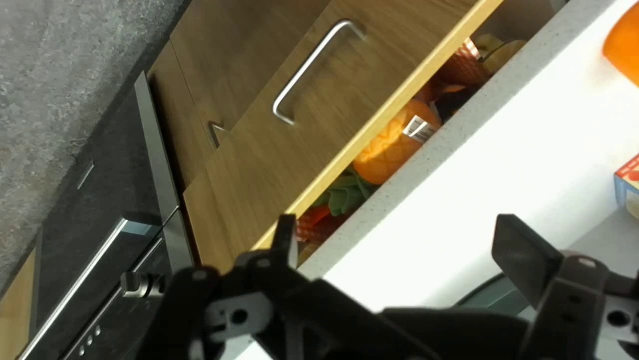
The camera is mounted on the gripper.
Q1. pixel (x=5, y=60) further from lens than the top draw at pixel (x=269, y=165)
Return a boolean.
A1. true

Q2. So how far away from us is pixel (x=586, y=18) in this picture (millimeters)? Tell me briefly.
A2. The distance from the camera to pixel (x=586, y=18) is 260 mm.

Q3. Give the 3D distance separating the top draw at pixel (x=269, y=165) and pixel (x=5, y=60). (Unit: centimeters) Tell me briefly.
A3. Straight-line distance, the top draw at pixel (x=269, y=165) to pixel (x=5, y=60): 93.1 cm.

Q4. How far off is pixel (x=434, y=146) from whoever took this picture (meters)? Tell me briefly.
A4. Pixel (x=434, y=146) lies at roughly 0.313 m from the camera.

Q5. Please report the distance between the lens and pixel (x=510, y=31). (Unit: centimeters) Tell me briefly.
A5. From the lens, pixel (x=510, y=31) is about 34.6 cm away.

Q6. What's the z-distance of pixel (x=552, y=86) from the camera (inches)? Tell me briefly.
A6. From the lens, pixel (x=552, y=86) is about 11.4 in away.

